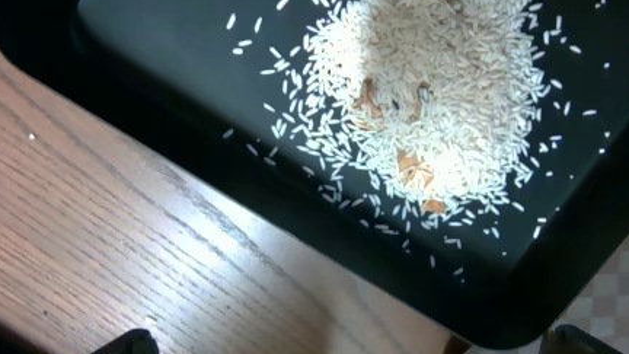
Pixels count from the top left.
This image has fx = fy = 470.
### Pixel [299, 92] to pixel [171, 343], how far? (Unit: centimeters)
I'd say 15.7 cm.

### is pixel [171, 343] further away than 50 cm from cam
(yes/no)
No.

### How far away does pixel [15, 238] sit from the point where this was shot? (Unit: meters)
Approximately 0.260 m.

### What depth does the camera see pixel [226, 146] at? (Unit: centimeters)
That's 23.4 cm.

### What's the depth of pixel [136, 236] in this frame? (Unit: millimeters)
The camera is 254 mm from pixel [136, 236].

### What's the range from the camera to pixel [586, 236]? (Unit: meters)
It's 0.209 m away.

